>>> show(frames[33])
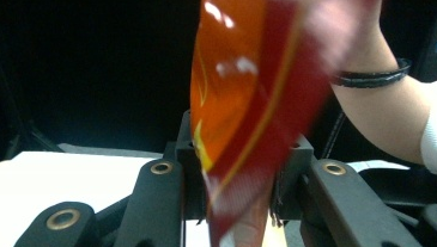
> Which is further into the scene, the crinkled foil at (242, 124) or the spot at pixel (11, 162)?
the spot at pixel (11, 162)
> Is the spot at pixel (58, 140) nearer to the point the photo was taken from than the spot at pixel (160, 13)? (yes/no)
no
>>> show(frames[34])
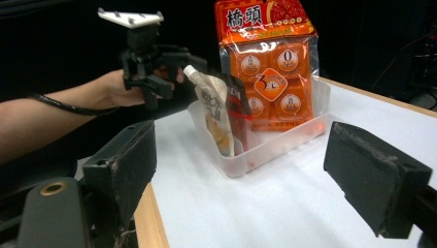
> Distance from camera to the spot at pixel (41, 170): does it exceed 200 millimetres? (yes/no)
yes
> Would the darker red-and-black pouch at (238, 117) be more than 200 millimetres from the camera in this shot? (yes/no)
yes
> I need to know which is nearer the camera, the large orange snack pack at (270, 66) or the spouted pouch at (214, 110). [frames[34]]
the spouted pouch
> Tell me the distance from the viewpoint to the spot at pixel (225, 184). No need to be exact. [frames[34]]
360 millimetres
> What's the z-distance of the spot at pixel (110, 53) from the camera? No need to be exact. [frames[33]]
1103 millimetres
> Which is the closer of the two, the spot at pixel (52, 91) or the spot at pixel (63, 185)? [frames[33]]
the spot at pixel (63, 185)
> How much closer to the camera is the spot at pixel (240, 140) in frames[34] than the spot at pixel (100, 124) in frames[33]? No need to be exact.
911 millimetres
